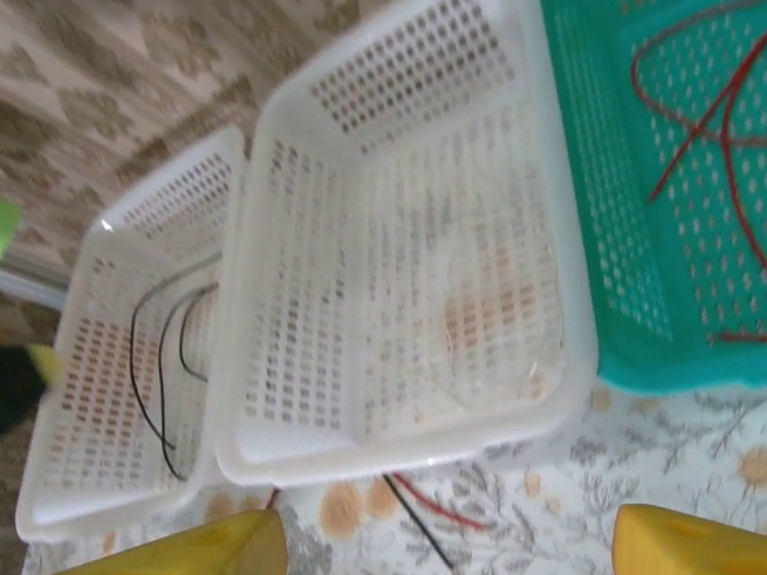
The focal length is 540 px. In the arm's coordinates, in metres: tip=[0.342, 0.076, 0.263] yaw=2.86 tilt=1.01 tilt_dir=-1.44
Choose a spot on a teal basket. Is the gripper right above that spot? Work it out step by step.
Teal basket: at (604, 262)
Spot straight below the gripper: (695, 563)
Offset right in the image ≈ -0.002 m
Offset up in the image ≈ 0.139 m
Image right, in the arm's axes = (cos(yaw), sin(yaw)) = (cos(2.86), sin(2.86)) = (-0.961, 0.278)
Image up, in the arm's axes = (-sin(yaw), cos(yaw)) = (-0.278, -0.961)
Move = offset right * image right + offset up * image up = -0.002 * (-0.961, 0.278) + 0.139 * (-0.278, -0.961) = (-0.037, -0.134) m
Target = tip + move = (0.342, 0.076) + (-0.037, -0.134) = (0.305, -0.058) m
Distance to move = sqrt((-0.037)^2 + (-0.134)^2) = 0.139 m
Lined up (within 0.02 m)? 0.139 >= 0.02, so no
